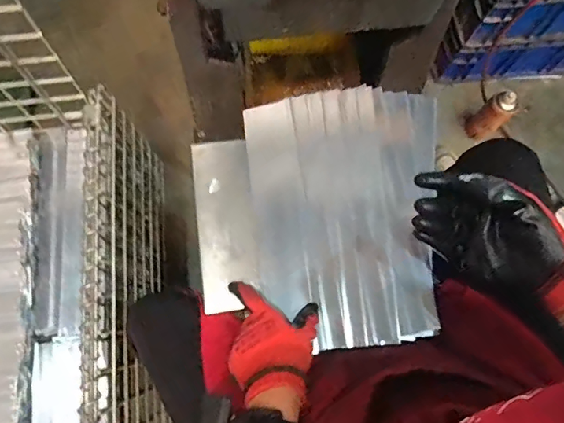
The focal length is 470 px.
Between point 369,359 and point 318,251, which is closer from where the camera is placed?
point 369,359

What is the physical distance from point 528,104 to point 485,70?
0.534 feet

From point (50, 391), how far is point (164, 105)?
799 millimetres

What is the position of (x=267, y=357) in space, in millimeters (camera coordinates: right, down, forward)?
(-14, 146, 469)

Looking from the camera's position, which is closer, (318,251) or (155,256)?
(318,251)

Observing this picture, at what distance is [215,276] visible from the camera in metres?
0.60

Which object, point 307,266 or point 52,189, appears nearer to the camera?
point 307,266

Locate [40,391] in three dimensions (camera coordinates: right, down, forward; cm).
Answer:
(-35.6, 26.6, 69.2)

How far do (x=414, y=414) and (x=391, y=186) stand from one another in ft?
0.97

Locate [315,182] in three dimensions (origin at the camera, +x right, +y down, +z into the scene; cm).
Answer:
(4.3, -3.8, 61.1)

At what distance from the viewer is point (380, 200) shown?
0.59m

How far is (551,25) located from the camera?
3.625 ft

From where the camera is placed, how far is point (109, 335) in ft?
2.22

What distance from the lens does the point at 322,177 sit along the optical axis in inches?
24.02

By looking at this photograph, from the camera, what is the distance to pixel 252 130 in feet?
2.09

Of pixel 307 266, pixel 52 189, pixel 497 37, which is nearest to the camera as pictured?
pixel 307 266

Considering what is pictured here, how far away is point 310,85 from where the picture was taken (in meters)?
1.22

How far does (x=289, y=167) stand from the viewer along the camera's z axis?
0.62 m

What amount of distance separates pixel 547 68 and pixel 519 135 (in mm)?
208

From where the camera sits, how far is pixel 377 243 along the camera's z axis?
57.7 cm

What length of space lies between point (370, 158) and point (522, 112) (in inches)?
33.03

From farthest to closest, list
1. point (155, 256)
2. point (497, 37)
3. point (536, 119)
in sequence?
1. point (536, 119)
2. point (497, 37)
3. point (155, 256)

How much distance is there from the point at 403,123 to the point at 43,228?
23.17 inches
